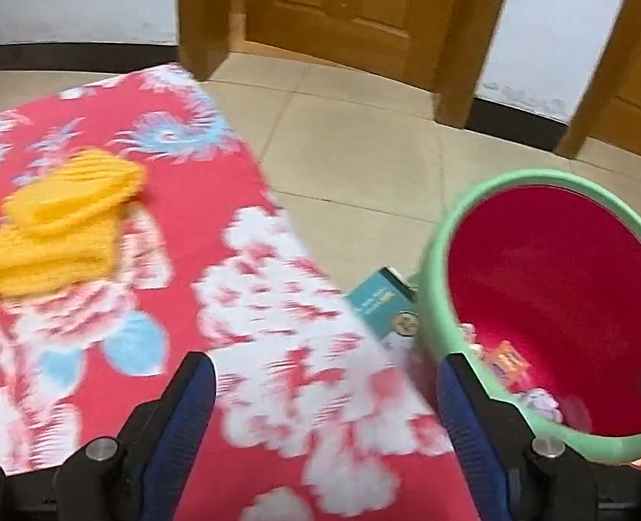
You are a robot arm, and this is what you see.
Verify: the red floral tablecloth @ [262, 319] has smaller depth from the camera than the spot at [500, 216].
Yes
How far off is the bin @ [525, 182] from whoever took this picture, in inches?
13.5 inches
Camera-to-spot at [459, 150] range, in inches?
50.9 inches
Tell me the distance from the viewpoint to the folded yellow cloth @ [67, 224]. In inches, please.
8.5 inches
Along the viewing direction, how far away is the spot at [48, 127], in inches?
12.4 inches
